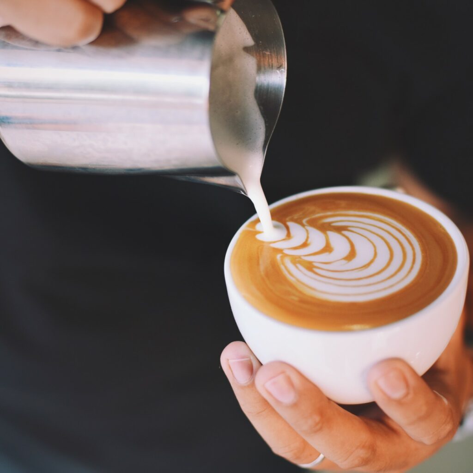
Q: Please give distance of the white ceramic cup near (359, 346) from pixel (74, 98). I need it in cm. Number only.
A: 14.8
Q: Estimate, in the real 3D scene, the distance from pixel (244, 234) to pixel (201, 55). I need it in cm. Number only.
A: 11.5
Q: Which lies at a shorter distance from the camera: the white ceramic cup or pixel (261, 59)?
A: white ceramic cup
